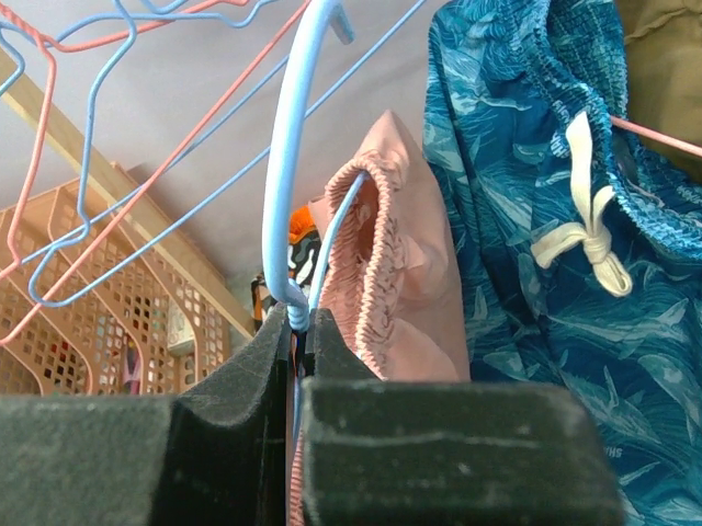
Input: Which is nearer to the camera, would you say: point x=31, y=34 or point x=249, y=98?
Output: Point x=31, y=34
Input: Which is nearer to the camera, would you say: the blue patterned garment near x=642, y=351 or point x=185, y=76?
Output: The blue patterned garment near x=642, y=351
Input: Which is nearer to the camera, would you say: point x=517, y=206 or point x=570, y=151?
Output: Point x=570, y=151
Input: Which is nearer to the camera, would you say: point x=440, y=158 or point x=227, y=261?
Output: Point x=440, y=158
Input: How far does the blue patterned garment near x=642, y=351 sit from point x=249, y=98 in inches?
Output: 18.5 inches
Input: What is the true 3D distance from point x=517, y=206 to point x=440, y=158 in inches?
Output: 2.7 inches
Input: Find the real distance, not the image one, between point x=185, y=76 and point x=227, y=261. [inches]
Output: 12.6 inches
